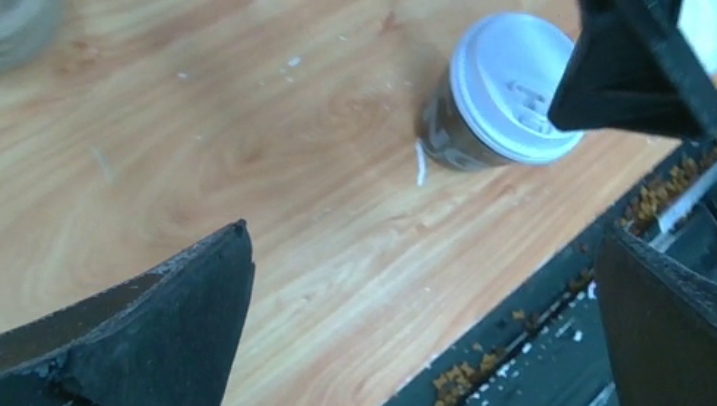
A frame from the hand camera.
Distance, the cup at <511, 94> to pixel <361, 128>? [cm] 12.1 centimetres or so.
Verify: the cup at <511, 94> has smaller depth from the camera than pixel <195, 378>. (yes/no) No
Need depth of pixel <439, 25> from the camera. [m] I'd say 0.456 metres.
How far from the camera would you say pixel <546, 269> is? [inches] 17.9 inches or so.
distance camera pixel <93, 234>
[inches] Approximately 14.7 inches.
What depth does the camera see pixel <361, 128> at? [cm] Its depth is about 42.6 centimetres.
